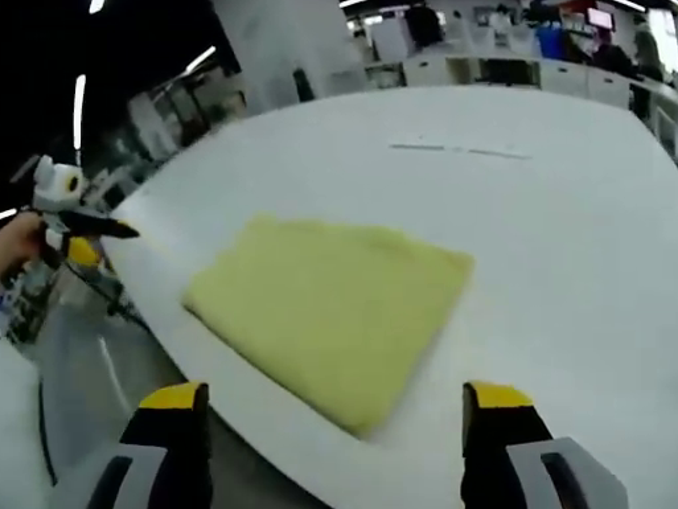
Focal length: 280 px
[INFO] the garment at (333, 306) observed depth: 29.9 cm.
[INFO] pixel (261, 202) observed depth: 56.8 cm.
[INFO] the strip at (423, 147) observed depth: 53.3 cm.
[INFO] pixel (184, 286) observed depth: 43.9 cm.
